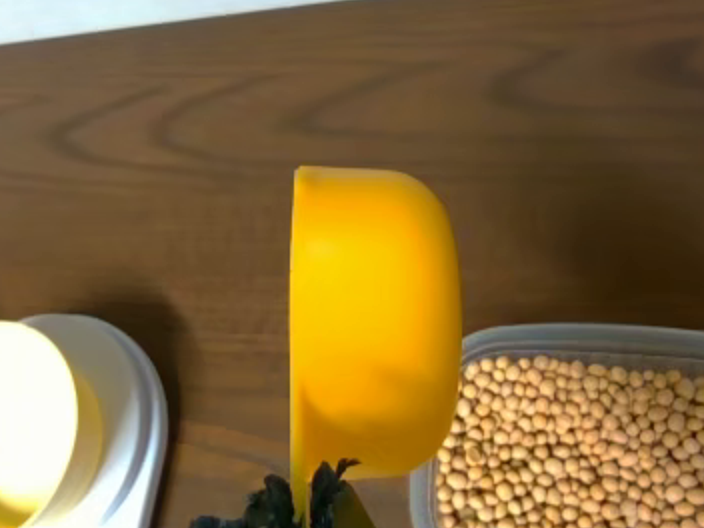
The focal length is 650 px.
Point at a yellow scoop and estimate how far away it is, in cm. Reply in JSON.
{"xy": [377, 327], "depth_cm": 10.9}
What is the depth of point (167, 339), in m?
0.412
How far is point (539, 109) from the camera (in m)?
0.400
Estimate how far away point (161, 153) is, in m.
0.471
